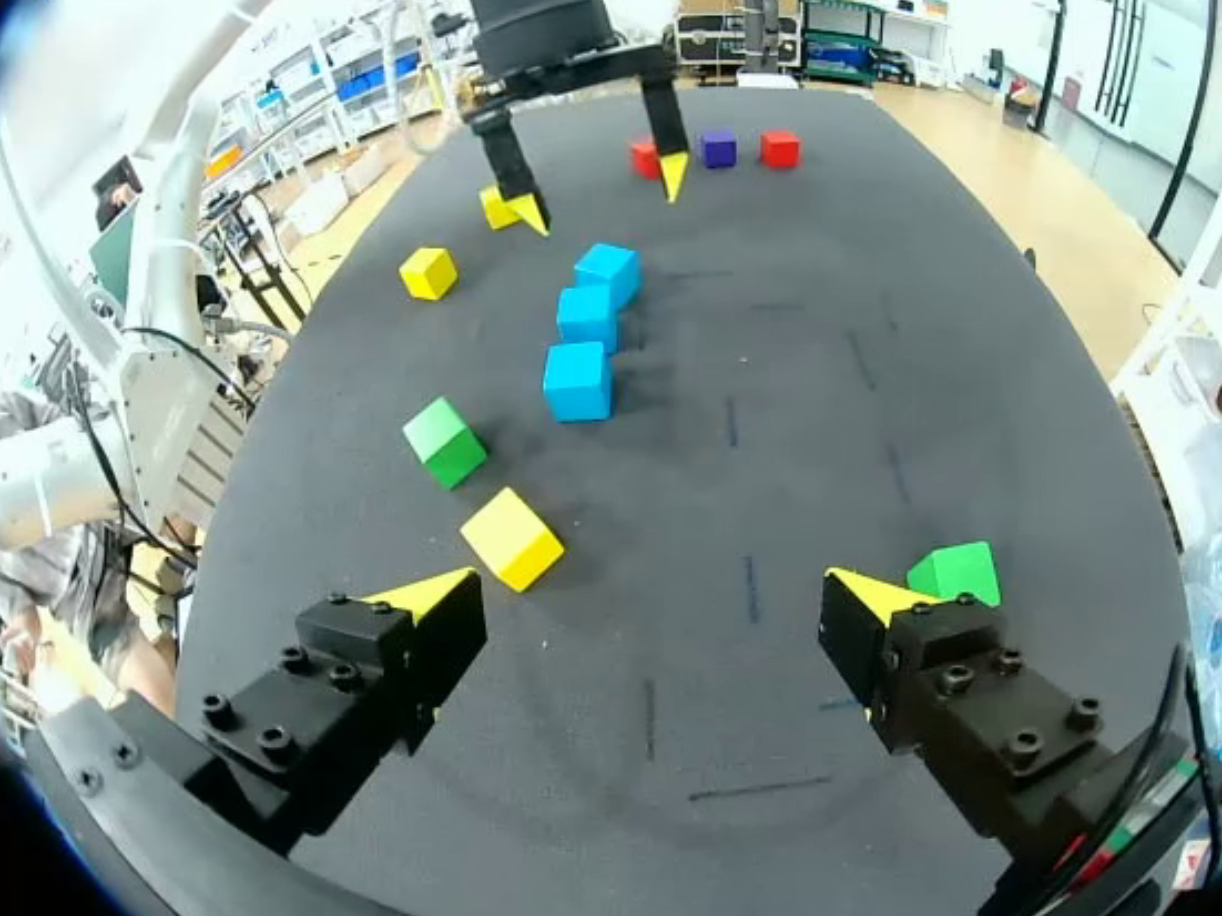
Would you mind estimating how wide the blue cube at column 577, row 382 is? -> Just about 3.4 centimetres.
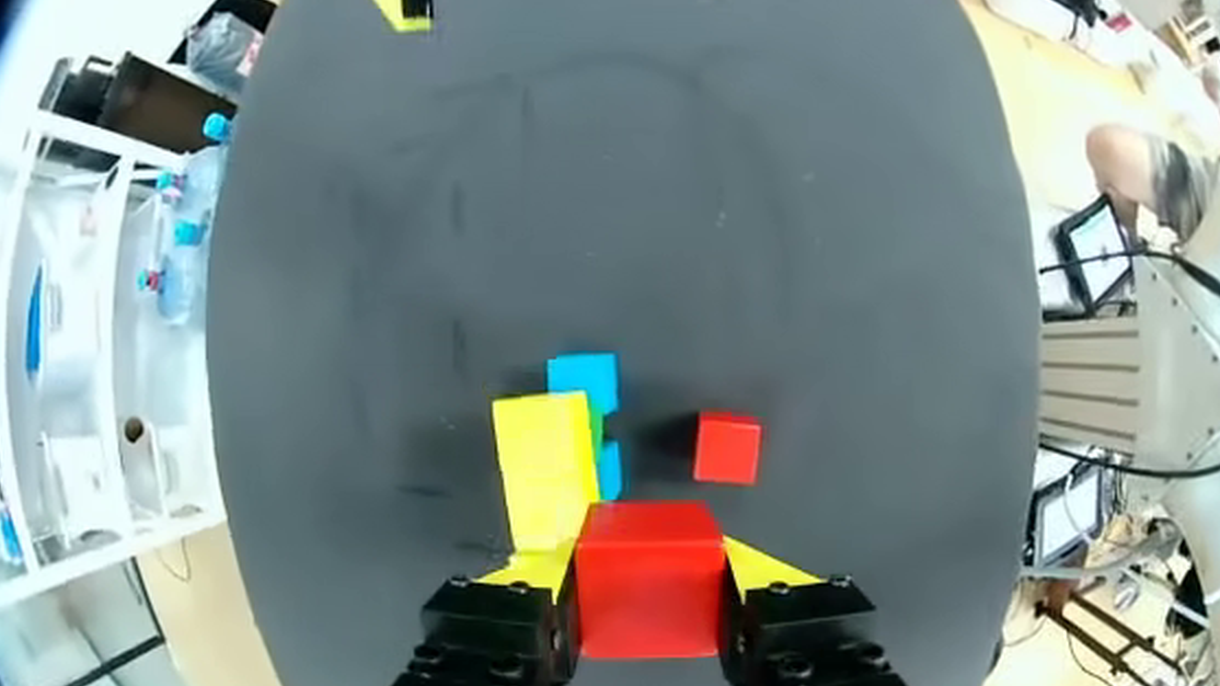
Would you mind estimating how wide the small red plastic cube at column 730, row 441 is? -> Just about 3.1 centimetres.
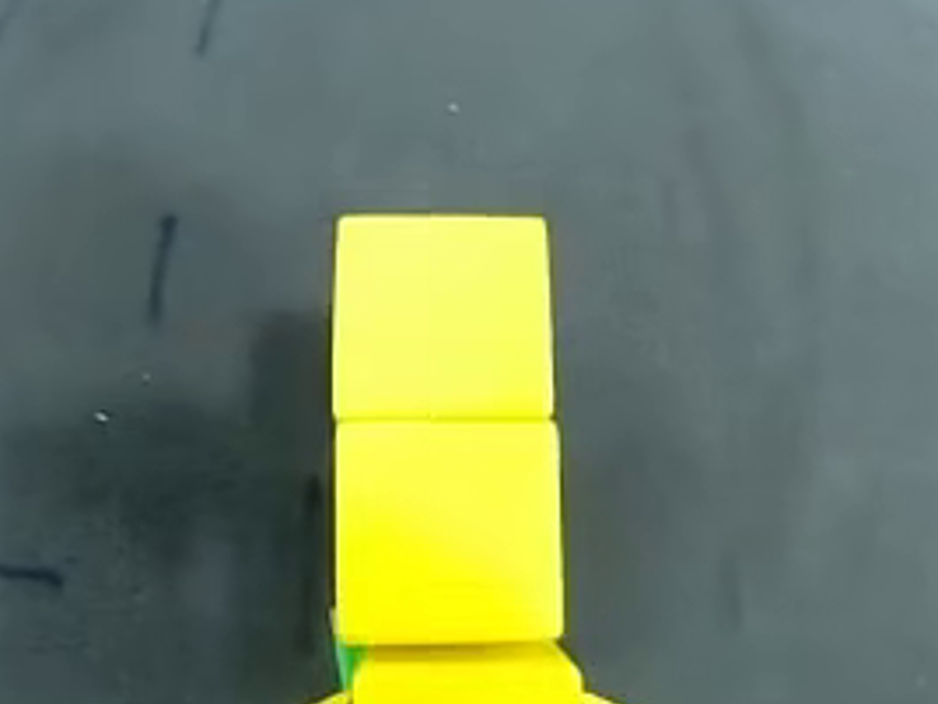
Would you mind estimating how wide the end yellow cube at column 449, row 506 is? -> Just about 2.9 centimetres.
